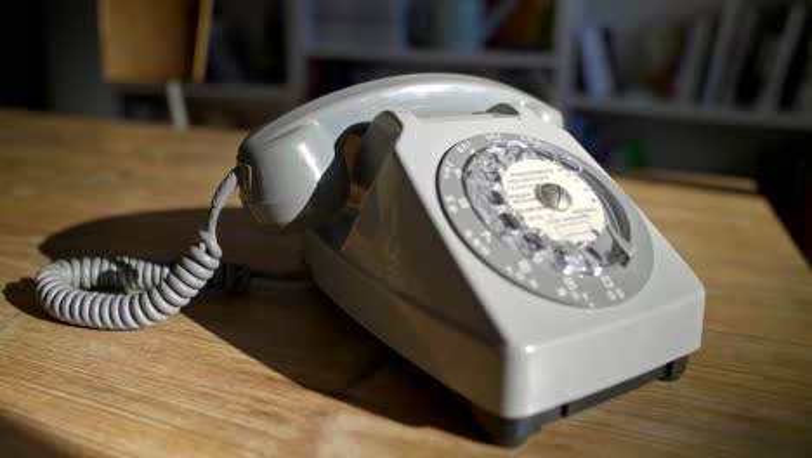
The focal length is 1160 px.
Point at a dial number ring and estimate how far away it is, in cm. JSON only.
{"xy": [524, 240], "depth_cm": 53.9}
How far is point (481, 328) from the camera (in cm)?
49.7
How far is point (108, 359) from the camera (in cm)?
56.6
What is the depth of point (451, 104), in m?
0.63
